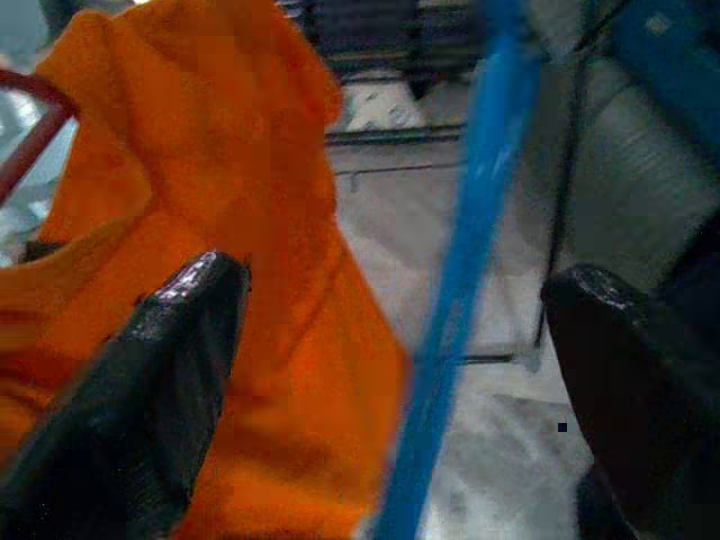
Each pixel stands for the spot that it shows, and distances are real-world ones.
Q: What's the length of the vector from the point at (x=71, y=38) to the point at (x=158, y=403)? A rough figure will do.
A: 202 mm.
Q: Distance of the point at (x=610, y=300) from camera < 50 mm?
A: No.
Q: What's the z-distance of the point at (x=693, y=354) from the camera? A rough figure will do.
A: 64 mm.
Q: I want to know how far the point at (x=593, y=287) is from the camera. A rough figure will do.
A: 82 mm.
